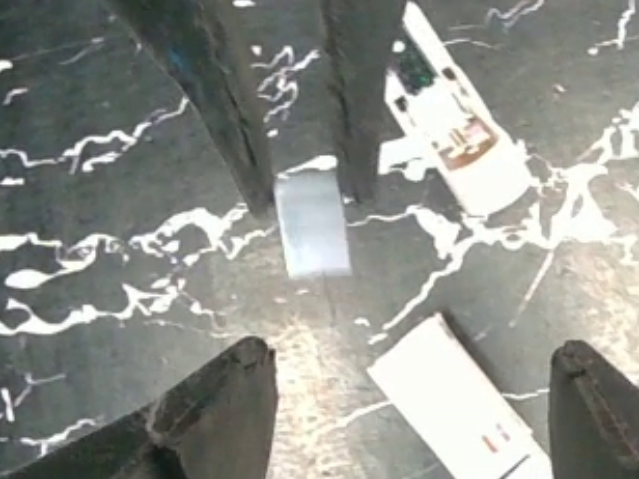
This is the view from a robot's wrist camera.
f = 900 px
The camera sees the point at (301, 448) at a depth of 33.1 cm.
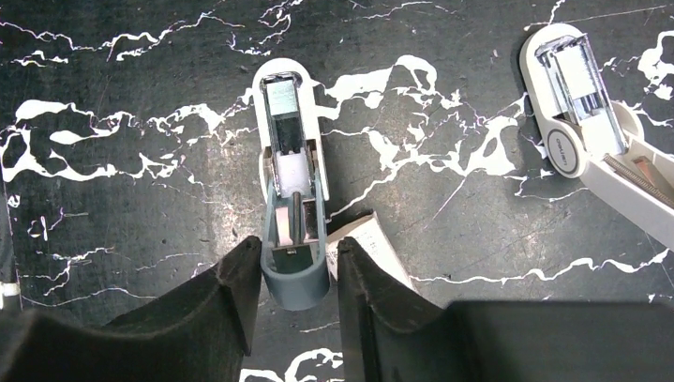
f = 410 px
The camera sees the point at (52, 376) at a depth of 3.8 cm.
